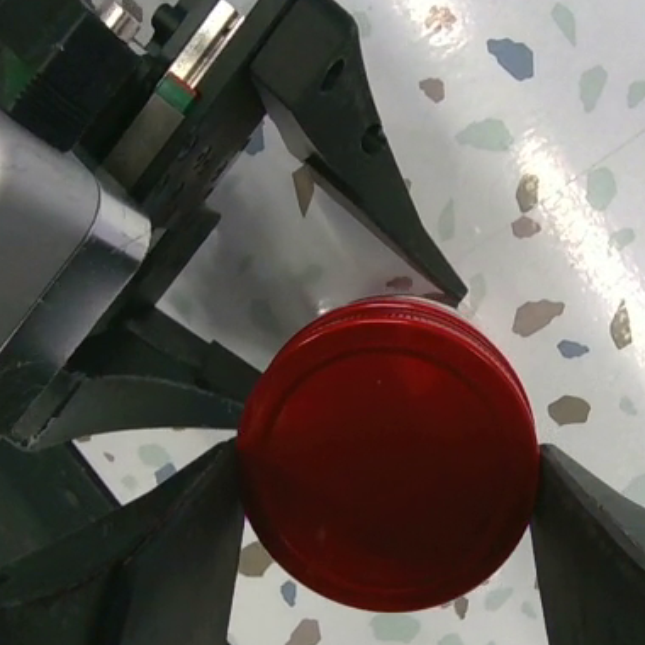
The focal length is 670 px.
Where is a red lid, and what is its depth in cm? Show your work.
Position in the image: (389, 445)
Edges: (241, 471), (534, 439)
Size in the image = √((534 - 241)² + (471 - 439)²) = 295 px
Actual size ≈ 6.0 cm
Depth = focal length × actual size / size in the image = 670 × 6.0 / 295 = 13.6 cm
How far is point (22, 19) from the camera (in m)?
0.093
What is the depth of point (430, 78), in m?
0.243
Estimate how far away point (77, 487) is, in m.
0.285
